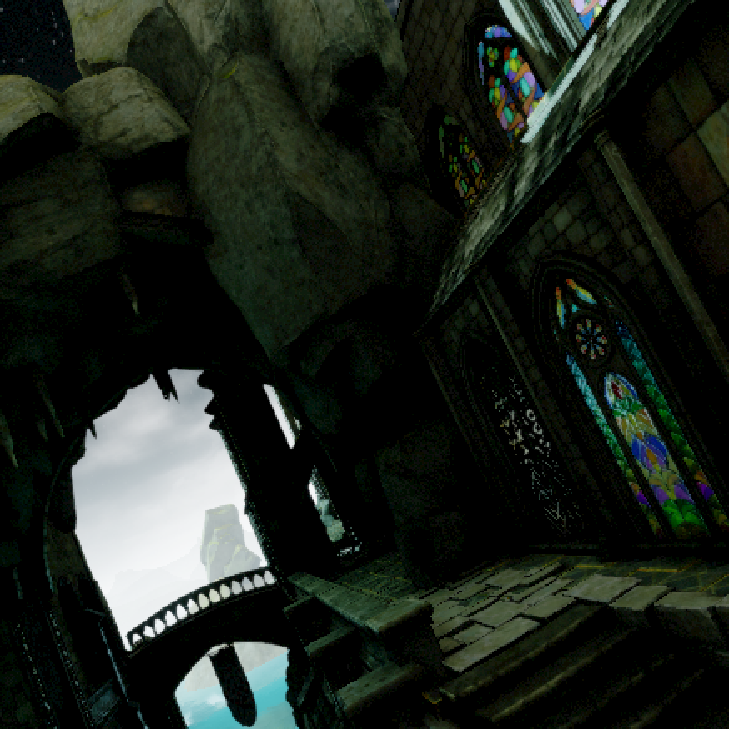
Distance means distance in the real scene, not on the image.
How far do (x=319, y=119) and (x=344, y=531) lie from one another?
91.2 feet

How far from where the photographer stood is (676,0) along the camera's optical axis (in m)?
6.06

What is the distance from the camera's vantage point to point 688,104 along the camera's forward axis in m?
6.03

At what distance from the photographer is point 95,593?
86.8 feet

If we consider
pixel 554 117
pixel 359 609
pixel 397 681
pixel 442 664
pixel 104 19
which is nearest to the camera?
pixel 397 681

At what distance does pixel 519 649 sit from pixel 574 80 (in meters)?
8.20

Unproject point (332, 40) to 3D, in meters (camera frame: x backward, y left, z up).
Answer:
(-12.81, 0.70, 7.07)

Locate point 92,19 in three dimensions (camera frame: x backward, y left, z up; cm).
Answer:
(-1661, 781, 975)

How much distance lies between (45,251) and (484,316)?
33.3 ft

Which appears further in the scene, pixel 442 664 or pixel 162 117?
pixel 162 117

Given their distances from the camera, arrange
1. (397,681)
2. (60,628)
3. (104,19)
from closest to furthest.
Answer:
1. (397,681)
2. (104,19)
3. (60,628)

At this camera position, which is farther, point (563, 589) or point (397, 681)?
point (563, 589)

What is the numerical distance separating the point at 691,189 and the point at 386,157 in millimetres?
9165

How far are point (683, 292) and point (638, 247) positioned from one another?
0.81 metres

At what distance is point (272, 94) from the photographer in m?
13.2

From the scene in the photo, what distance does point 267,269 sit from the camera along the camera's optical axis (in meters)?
13.4

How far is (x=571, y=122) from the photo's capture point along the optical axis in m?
8.01

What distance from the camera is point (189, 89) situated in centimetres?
1533

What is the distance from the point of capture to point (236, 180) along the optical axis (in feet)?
42.9

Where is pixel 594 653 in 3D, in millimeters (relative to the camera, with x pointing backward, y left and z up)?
(-6406, -2932, -3691)

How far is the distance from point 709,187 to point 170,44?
14334 millimetres

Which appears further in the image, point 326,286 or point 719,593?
point 326,286

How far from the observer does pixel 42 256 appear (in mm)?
12753
